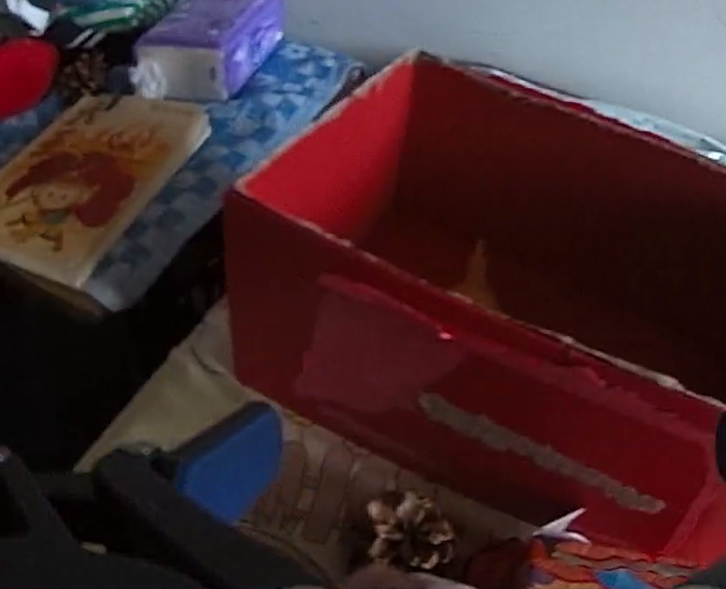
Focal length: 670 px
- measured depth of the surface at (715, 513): 250 millimetres.
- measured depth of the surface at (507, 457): 291 millimetres.
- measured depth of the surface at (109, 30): 636 millimetres.
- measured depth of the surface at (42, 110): 571 millimetres.
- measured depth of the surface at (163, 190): 514 millimetres.
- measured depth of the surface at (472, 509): 323 millimetres.
